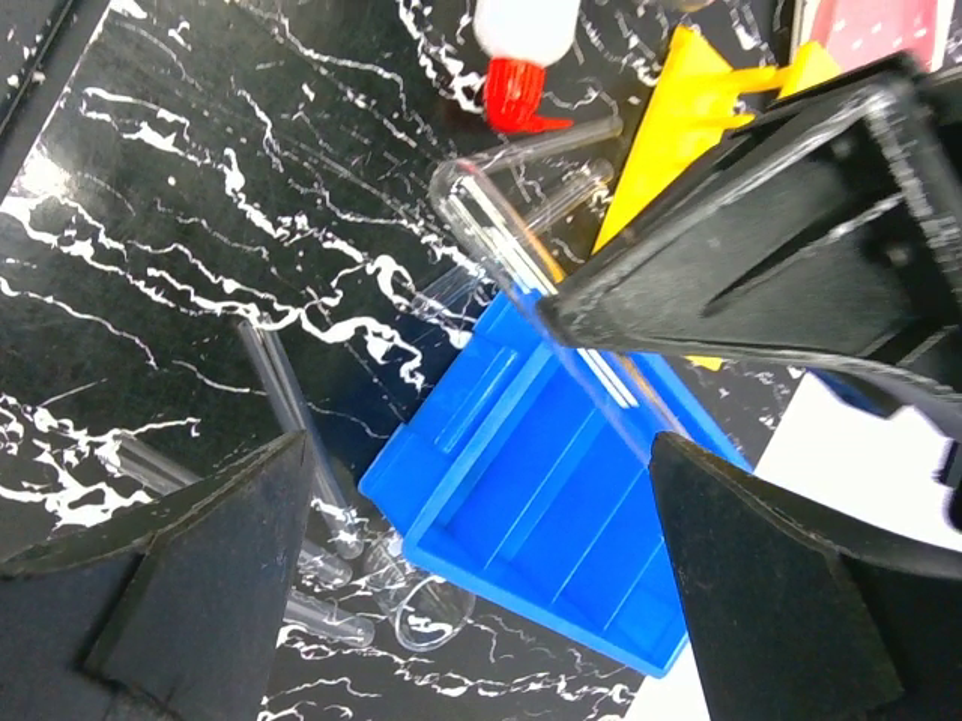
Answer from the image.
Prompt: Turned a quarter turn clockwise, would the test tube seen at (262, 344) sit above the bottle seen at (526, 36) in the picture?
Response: Yes.

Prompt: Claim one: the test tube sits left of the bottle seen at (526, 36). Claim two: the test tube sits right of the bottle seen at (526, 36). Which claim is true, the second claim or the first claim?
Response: The first claim.

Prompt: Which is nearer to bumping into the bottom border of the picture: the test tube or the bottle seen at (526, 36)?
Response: The test tube.

